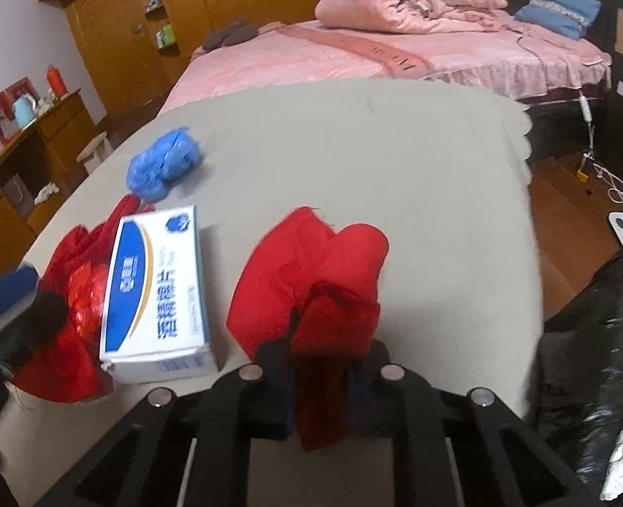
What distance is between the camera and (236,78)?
2.289 ft

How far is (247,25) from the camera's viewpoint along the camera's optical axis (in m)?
1.389

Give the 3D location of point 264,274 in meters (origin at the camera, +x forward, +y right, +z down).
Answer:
(0.149, -0.024, 0.011)

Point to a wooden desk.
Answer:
[20, 160]

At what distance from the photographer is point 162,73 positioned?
2666mm

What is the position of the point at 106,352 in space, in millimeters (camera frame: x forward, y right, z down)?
(103, -91, 44)

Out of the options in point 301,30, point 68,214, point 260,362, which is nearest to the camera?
point 260,362

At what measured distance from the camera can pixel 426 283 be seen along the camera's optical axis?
0.474 feet

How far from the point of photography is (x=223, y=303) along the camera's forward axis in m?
0.163

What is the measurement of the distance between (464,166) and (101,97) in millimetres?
4130

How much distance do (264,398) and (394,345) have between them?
0.249 ft

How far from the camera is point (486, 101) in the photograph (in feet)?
0.862

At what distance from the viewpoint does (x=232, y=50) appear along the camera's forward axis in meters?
1.154

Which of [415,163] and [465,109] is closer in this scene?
[415,163]

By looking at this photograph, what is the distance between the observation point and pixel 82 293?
0.139 meters

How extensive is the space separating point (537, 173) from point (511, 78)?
0.407 metres

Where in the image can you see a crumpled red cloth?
(319, 266)

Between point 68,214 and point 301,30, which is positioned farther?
point 301,30

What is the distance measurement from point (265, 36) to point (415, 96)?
4.624 feet

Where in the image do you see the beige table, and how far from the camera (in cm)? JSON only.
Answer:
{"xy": [368, 146], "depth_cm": 23.6}
